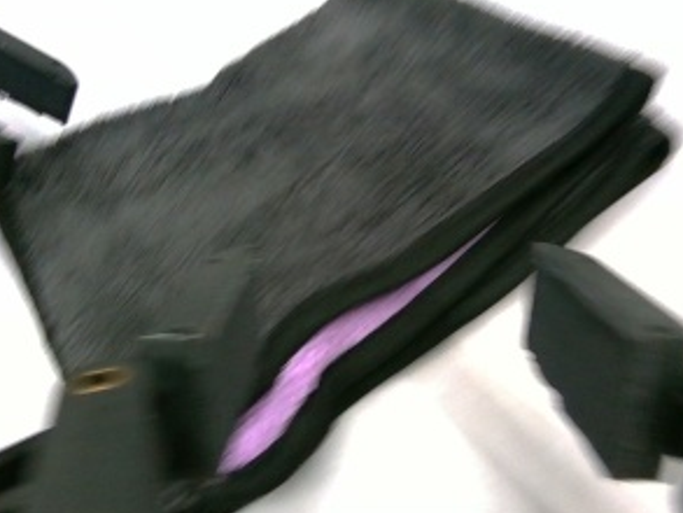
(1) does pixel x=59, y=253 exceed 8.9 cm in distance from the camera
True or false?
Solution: true
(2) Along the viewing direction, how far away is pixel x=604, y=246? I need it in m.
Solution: about 0.154 m
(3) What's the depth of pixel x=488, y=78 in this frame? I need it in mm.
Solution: about 176 mm
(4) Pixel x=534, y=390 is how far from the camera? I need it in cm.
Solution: about 13.6 cm
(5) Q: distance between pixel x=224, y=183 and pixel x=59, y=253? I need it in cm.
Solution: about 6.3 cm
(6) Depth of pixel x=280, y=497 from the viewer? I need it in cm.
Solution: about 13.6 cm
